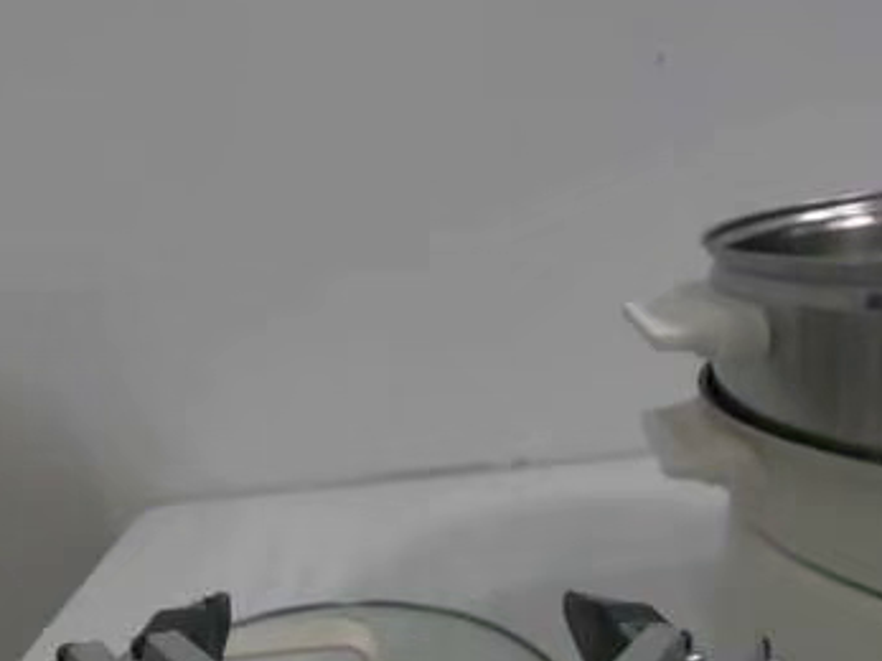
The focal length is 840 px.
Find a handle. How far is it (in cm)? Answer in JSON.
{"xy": [695, 321], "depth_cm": 34.6}
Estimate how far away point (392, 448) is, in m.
0.757
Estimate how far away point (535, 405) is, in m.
0.734
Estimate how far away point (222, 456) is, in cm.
77.4
